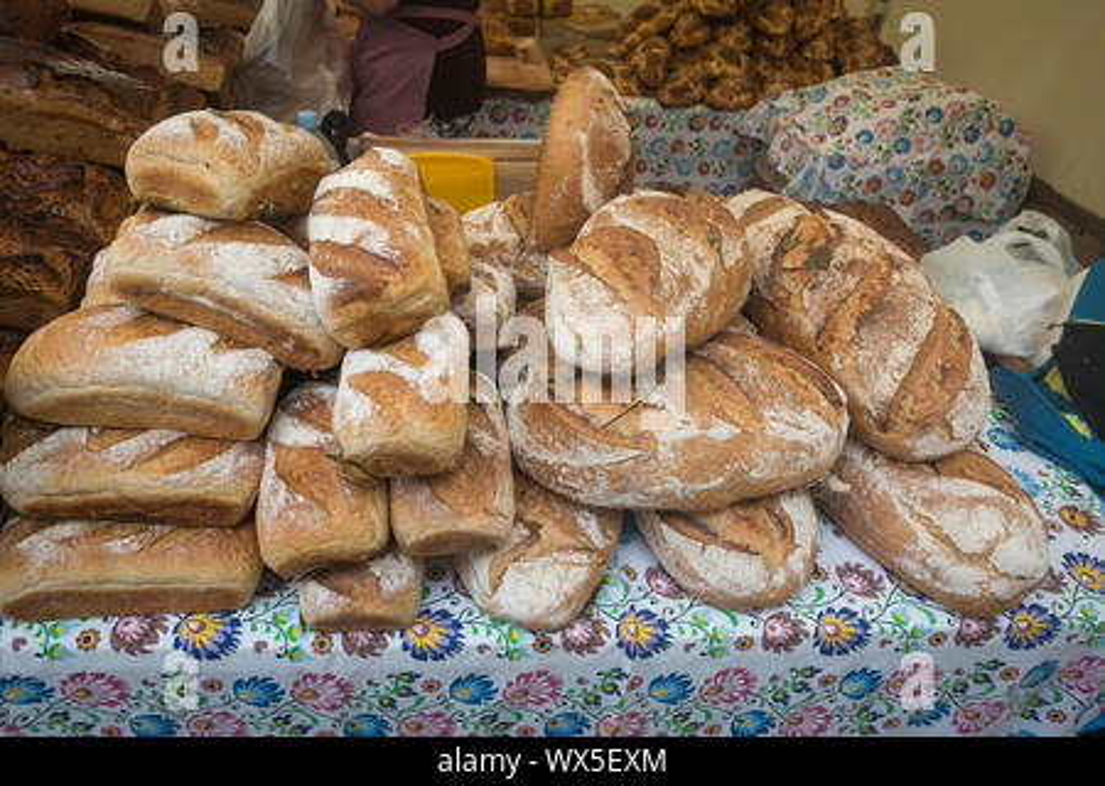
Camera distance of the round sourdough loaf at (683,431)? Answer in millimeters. 835 millimeters.
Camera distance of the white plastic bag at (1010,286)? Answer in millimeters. 1295 millimeters.
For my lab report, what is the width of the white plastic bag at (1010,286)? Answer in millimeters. 225 millimeters.
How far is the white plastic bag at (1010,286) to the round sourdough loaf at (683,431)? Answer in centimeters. 73.8 centimeters.
